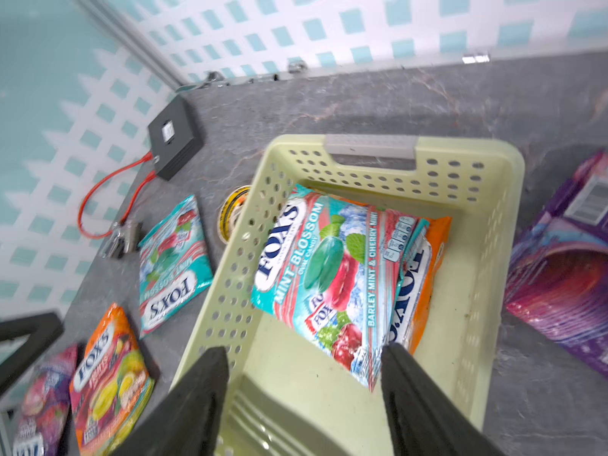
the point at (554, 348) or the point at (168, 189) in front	the point at (554, 348)
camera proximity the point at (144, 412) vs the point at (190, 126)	the point at (144, 412)
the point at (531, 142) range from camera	232 millimeters
